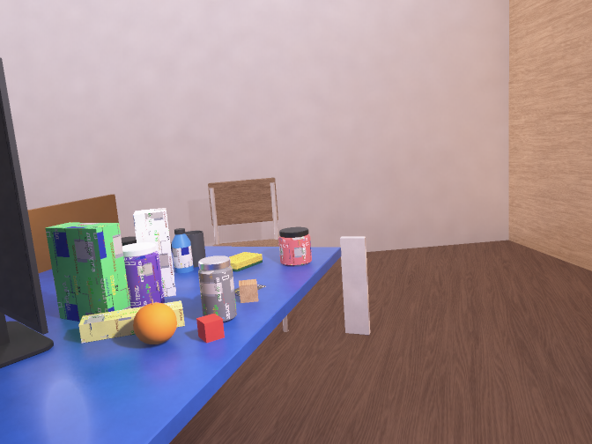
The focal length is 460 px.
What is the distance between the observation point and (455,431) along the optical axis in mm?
1672

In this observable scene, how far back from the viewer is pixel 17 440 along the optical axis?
1.778 ft

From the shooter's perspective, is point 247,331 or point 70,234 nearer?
point 247,331

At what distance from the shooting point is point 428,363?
2168 mm

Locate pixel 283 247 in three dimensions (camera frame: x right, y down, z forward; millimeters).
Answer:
(-37, 72, 1256)

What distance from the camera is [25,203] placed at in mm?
584

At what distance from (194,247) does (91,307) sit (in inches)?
17.03

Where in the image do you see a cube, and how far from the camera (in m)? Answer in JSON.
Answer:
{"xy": [210, 328], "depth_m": 0.797}

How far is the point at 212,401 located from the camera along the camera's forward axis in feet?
6.334

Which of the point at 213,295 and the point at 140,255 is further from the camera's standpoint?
the point at 140,255

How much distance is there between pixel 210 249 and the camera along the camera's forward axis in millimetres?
1541

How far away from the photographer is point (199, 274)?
872 millimetres

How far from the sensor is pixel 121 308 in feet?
3.022

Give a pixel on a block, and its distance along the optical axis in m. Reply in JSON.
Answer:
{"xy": [248, 291], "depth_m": 0.988}

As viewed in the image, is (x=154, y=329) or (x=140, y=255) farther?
(x=140, y=255)

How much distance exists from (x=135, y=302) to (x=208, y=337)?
0.812 feet

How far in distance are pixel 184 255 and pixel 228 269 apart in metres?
0.423

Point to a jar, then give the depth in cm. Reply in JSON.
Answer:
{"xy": [294, 247], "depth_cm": 124.1}

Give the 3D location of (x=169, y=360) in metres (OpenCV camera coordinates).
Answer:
(-0.207, 0.227, 0.735)

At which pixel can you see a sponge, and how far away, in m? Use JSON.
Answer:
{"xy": [245, 261], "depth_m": 1.264}

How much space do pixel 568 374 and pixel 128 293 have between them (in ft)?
6.228
